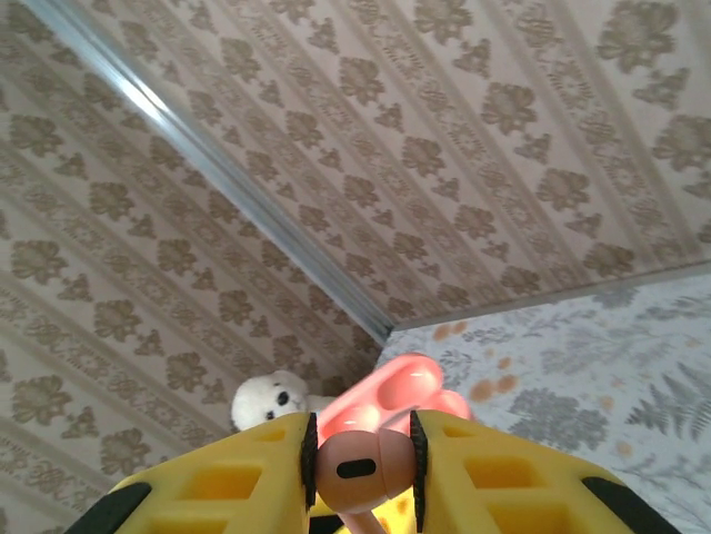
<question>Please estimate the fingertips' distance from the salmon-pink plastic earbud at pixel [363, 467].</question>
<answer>From the end effector fingertips to the salmon-pink plastic earbud at pixel [363, 467] it is 0.9 centimeters.</answer>
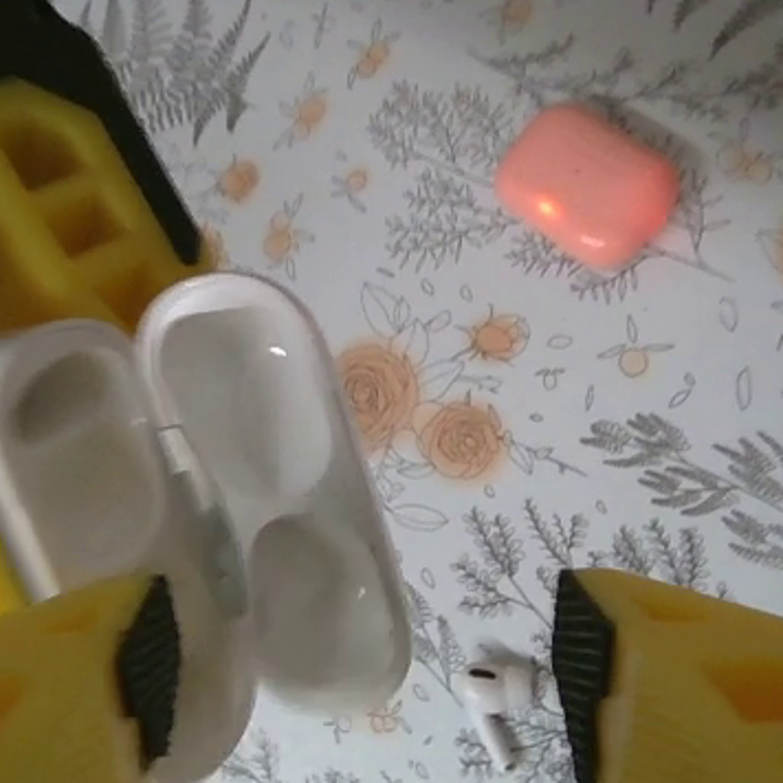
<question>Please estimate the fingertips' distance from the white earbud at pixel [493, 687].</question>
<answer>From the end effector fingertips to the white earbud at pixel [493, 687] it is 20.0 centimeters.</answer>
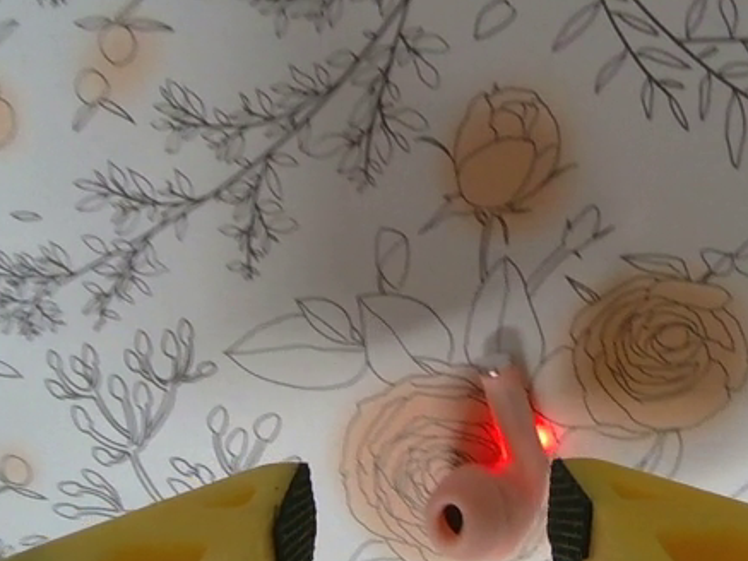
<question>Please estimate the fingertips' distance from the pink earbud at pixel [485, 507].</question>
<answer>From the end effector fingertips to the pink earbud at pixel [485, 507] it is 1.9 centimeters.</answer>
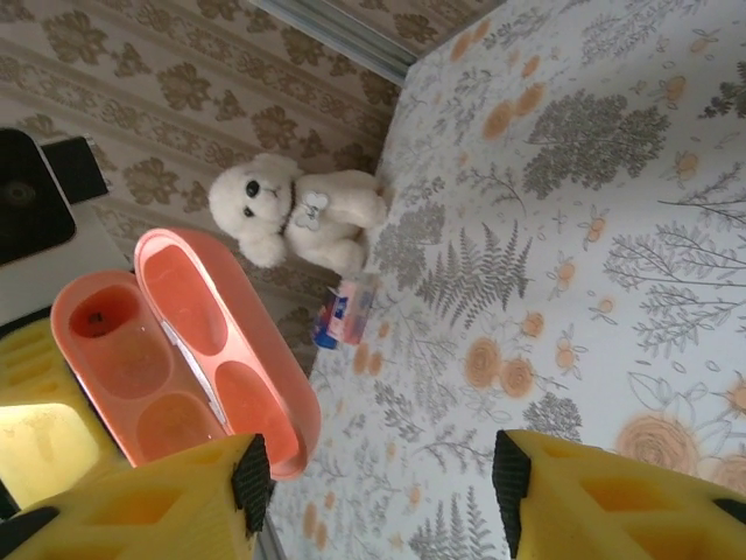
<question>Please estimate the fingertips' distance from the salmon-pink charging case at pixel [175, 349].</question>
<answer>From the end effector fingertips to the salmon-pink charging case at pixel [175, 349] it is 5.4 centimeters.</answer>
